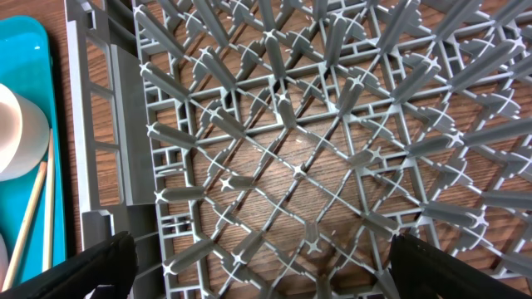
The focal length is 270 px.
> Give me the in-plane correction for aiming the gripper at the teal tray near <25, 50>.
left by 31.7 cm; up by 4.3 cm
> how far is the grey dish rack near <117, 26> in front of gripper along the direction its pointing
23.5 cm
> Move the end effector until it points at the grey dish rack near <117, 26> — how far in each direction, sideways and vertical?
left by 15.4 cm; up by 7.2 cm
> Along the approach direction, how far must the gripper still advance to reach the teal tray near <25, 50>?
30.2 cm
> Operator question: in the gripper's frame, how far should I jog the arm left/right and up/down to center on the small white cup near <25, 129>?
left by 25.6 cm; down by 2.9 cm
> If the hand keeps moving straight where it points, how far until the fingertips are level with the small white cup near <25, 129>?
19.5 cm
